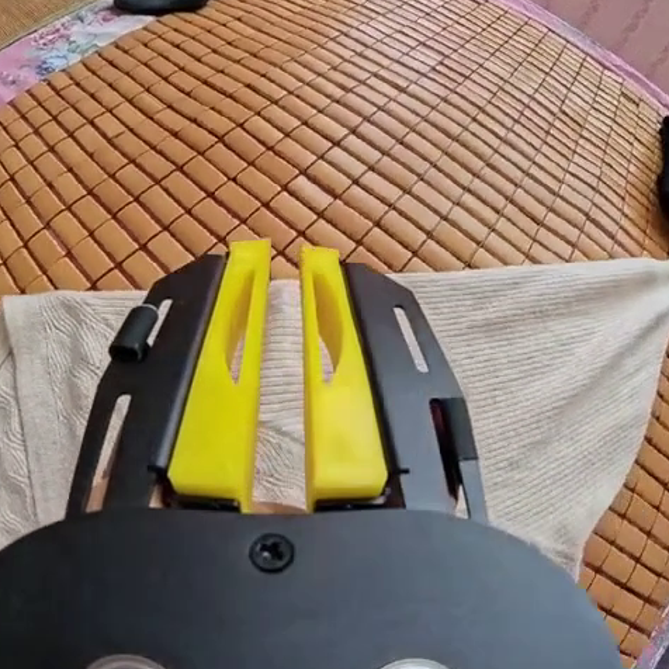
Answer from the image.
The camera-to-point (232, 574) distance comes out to 5.1cm.
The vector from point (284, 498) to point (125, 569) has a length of 23.2cm.
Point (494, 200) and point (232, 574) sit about 40.4cm from each other.
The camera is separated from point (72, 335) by 25.8cm.
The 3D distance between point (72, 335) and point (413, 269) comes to 28.1cm.
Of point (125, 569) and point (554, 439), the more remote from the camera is point (554, 439).
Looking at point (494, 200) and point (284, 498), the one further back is point (494, 200).
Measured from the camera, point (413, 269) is 33.2cm away.
